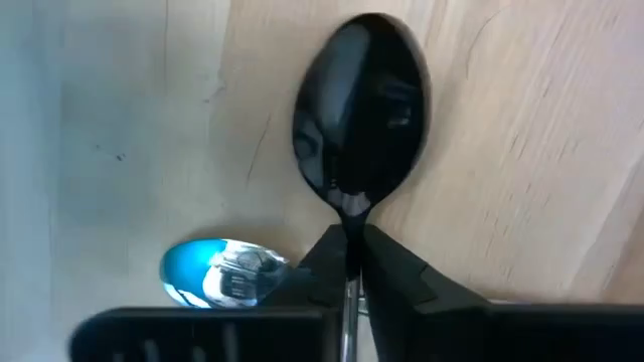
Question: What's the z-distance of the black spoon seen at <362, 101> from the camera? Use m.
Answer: Maybe 0.078 m.

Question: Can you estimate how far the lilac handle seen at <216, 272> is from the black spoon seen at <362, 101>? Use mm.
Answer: Somewhere around 63 mm.

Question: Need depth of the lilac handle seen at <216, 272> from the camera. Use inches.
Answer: 3.7 in, roughly.

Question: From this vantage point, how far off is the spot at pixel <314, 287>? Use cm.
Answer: 6.4 cm or so.

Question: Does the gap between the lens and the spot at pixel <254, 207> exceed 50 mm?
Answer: yep

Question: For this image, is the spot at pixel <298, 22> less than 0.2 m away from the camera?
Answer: yep

